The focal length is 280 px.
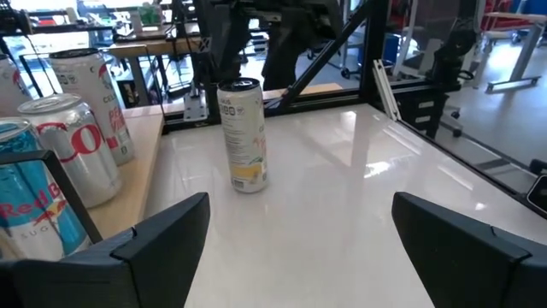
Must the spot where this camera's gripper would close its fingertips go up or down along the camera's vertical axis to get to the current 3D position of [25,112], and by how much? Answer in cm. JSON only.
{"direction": "up", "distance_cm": 6.2}

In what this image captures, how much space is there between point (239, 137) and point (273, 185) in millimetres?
113

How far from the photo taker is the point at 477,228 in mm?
73

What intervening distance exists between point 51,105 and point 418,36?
277.0 cm

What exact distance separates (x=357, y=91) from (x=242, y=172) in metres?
0.428

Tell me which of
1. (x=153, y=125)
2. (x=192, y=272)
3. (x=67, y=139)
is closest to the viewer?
(x=192, y=272)

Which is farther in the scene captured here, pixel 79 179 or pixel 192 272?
pixel 79 179

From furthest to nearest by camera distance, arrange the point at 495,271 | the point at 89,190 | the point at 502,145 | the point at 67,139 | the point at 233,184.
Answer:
the point at 502,145 → the point at 233,184 → the point at 89,190 → the point at 67,139 → the point at 495,271

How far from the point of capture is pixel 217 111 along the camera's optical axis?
0.626 meters

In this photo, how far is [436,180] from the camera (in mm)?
445

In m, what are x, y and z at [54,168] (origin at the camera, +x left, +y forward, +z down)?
(0.138, 0.170, 0.008)

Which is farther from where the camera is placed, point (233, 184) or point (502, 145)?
point (502, 145)

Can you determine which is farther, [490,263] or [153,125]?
[153,125]

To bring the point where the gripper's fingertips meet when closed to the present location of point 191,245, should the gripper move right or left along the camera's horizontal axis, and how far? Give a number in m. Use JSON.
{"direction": "left", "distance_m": 0.037}

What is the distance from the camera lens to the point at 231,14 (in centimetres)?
36.8

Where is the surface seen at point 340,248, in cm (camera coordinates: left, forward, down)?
(-7.8, 33.4, 11.1)

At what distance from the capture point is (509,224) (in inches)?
14.12

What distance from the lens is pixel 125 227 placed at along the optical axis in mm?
305

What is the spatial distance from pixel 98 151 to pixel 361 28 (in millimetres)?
559

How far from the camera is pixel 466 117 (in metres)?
2.159

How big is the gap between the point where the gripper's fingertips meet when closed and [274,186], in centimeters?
33.3

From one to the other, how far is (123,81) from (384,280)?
8.255 ft

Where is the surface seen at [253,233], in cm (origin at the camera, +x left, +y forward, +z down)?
(2.9, 35.6, 9.9)

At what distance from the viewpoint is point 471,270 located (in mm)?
70

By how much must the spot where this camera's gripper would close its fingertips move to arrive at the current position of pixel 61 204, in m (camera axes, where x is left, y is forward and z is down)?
(0.191, 0.121, 0.021)

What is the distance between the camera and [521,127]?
1992 millimetres

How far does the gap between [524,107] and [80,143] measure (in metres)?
3.081
